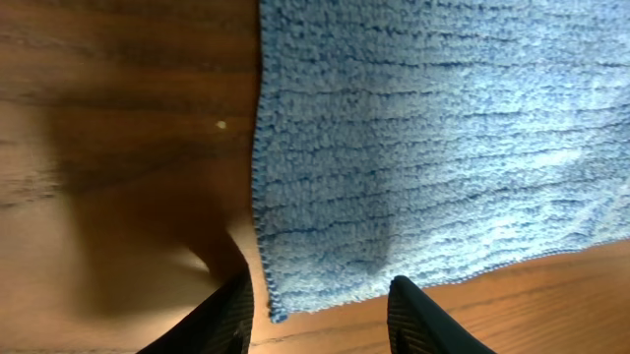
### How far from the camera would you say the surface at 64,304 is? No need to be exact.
It's about 8 centimetres away.

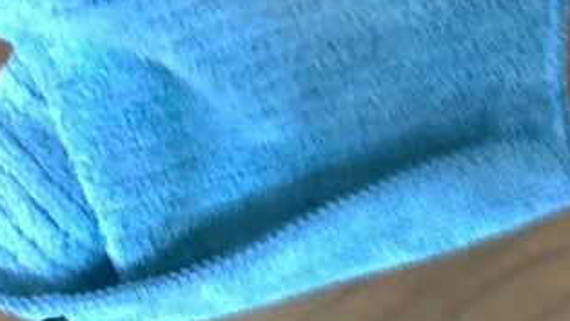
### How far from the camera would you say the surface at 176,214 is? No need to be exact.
It's about 17 centimetres away.

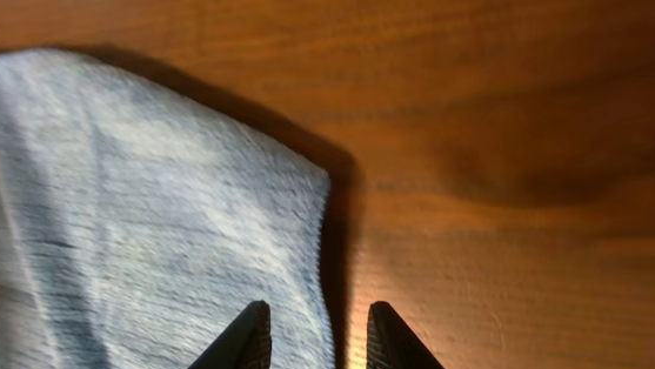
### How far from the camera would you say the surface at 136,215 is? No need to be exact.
It's about 21 centimetres away.

